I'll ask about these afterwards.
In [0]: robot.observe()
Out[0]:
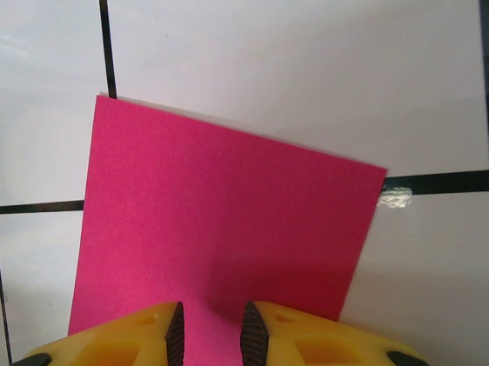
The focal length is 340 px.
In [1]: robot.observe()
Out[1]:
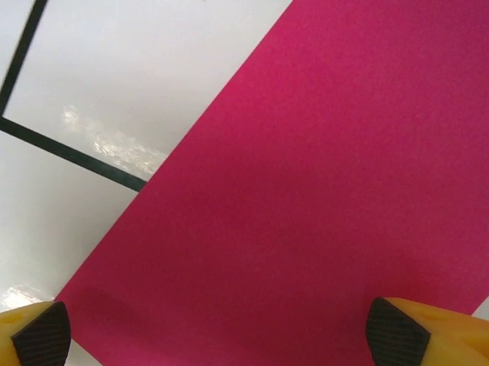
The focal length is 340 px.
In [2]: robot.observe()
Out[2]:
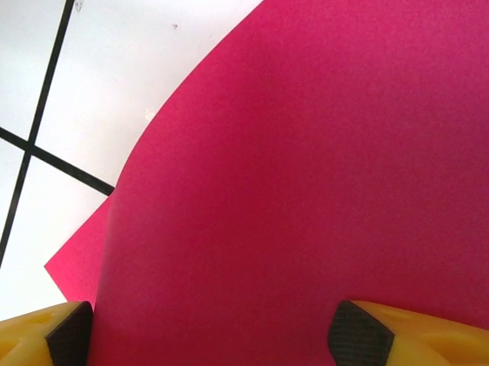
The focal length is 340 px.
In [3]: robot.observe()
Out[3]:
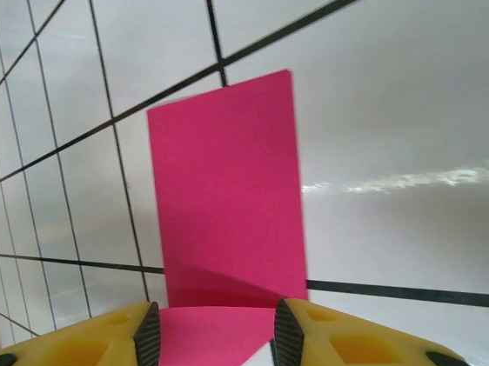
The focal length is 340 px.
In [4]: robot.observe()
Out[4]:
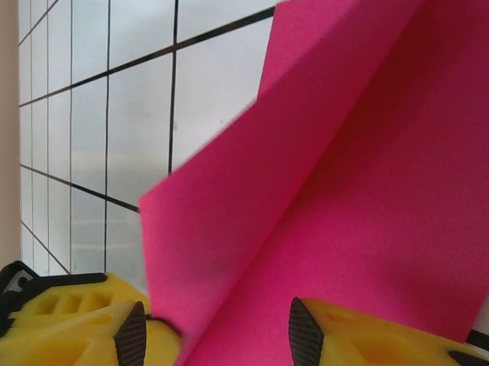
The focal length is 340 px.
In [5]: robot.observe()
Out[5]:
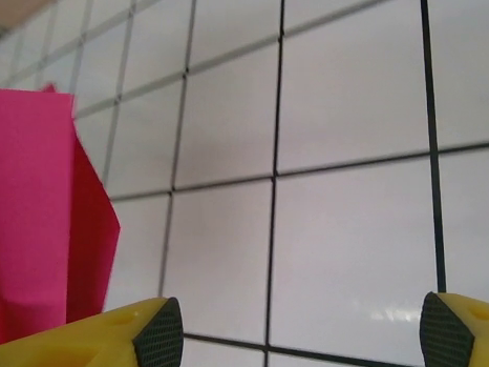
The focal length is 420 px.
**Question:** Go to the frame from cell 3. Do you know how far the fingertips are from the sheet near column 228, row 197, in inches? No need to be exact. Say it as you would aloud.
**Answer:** three inches

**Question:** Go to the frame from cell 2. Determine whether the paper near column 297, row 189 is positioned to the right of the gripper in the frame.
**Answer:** yes

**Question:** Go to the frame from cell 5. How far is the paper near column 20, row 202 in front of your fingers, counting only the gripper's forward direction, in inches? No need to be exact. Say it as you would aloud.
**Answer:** three inches

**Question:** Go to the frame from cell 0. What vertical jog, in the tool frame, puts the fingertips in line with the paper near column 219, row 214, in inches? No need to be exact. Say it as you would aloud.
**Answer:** up by one inch

